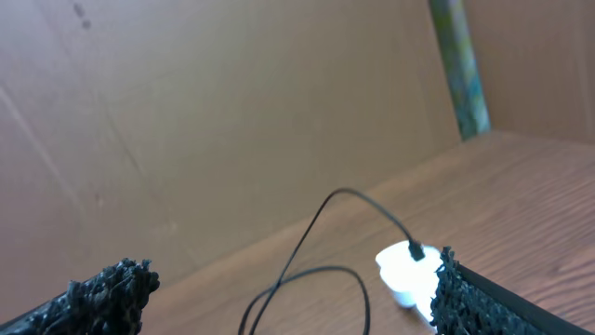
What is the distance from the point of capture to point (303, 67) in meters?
0.601

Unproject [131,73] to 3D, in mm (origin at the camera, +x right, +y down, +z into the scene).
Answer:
(-303, -171, 557)

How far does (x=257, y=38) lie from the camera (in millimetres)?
575

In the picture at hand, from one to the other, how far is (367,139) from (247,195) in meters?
0.285

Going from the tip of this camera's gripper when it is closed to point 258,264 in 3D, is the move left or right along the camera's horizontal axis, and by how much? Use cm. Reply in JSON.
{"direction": "left", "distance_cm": 6.8}

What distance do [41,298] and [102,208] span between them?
0.236m

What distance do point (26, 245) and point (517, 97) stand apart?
1015 mm

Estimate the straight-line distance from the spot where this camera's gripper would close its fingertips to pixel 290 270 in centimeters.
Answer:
44.4

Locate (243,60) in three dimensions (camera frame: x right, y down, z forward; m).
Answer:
(-0.099, -0.203, 0.581)

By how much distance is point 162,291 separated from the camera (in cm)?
63.4

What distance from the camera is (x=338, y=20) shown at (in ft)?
1.935

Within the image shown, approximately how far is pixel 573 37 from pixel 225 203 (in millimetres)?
659

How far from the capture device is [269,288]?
1.620 ft

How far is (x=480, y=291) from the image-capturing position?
0.074 meters

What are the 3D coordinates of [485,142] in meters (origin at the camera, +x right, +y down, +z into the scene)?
(0.402, -0.049, 0.630)

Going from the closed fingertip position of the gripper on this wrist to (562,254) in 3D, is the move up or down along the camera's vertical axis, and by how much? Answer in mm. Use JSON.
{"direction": "down", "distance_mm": 63}

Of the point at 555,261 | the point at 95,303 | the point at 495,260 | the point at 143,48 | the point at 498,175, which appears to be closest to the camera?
the point at 95,303

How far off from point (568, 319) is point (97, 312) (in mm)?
374

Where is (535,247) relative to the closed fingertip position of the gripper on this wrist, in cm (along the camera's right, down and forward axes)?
(28.5, 6.2, 25.9)

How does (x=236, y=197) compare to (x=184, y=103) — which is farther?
(x=236, y=197)

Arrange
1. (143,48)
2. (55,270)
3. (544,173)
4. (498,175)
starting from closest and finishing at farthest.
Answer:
(544,173), (498,175), (143,48), (55,270)

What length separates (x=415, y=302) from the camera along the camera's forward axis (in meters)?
0.321

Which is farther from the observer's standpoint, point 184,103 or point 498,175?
point 184,103

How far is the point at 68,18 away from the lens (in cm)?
52.1

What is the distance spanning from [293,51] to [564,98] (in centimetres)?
47.6

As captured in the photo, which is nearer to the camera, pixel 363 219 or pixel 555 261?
pixel 555 261

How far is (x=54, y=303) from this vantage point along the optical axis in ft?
0.213
